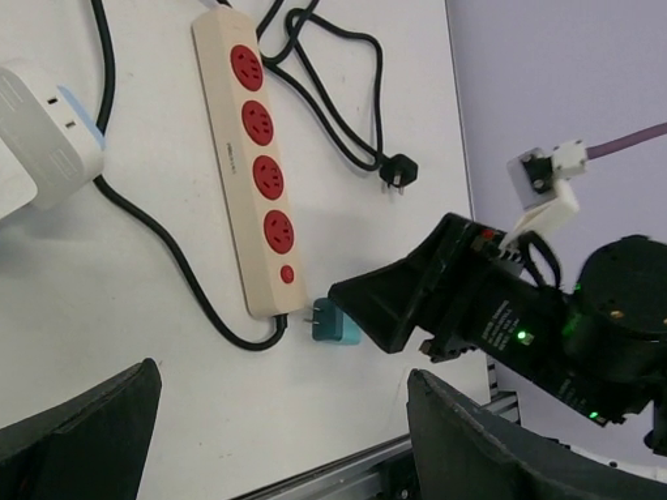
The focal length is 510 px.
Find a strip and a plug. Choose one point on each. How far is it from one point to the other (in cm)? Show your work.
Strip: at (253, 171), depth: about 40.2 cm
Plug: at (333, 323), depth: about 47.2 cm
Difference in the image plane: about 13.8 cm
Depth difference = 47.2 - 40.2 = 7.0 cm
Distance = sqrt(difference in the image plane^2 + depth difference^2) = sqrt(13.8^2 + 7.0^2) = 15.5 cm
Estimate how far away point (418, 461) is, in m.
0.14
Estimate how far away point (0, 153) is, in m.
0.22
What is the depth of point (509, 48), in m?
0.79
